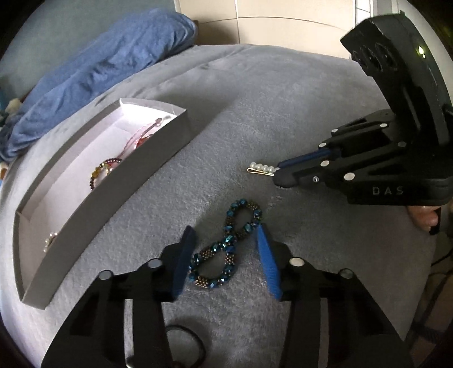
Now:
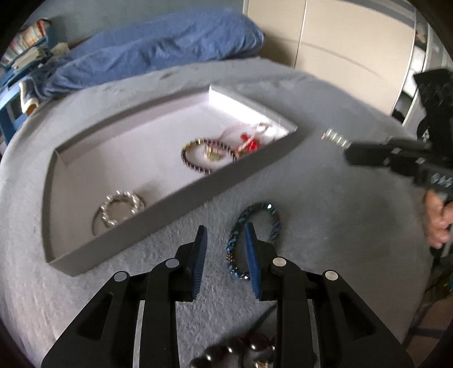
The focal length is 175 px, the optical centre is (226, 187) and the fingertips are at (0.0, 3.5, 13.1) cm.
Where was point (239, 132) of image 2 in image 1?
[137, 139]
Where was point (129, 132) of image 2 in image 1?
[63, 174]
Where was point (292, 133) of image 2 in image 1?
[173, 119]
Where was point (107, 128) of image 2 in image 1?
[46, 177]
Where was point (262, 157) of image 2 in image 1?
[140, 159]
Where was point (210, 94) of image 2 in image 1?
[122, 107]
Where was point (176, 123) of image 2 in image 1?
[94, 151]
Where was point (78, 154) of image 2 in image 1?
[34, 207]
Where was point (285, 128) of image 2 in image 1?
[175, 116]
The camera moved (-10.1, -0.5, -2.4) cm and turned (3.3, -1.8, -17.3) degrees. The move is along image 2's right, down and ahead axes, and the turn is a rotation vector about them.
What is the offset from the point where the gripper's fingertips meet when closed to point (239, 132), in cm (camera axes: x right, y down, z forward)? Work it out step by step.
Same point in image 1: (137, 139)
Lens distortion: too large to triangulate
Depth by eye ~ 23.7 cm
Right of the camera ~ 1.9 cm
Down from the camera ~ -7.7 cm
From the fingertips = (right, down, depth) - fingertips = (1.9, -7.7, 23.7) - (0.0, 3.5, 13.1) = (1.9, -11.2, 10.6) cm
Between the fingers? no
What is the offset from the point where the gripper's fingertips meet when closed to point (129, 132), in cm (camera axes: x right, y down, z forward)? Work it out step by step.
Same point in image 1: (63, 174)
Lens distortion: too large to triangulate
Depth by eye ~ 23.0 cm
Right of the camera ~ -14.9 cm
Down from the camera ~ -8.3 cm
From the fingertips = (right, down, depth) - fingertips = (-14.9, -8.3, 23.0) - (0.0, 3.5, 13.1) = (-14.9, -11.8, 9.9) cm
Between the fingers? no
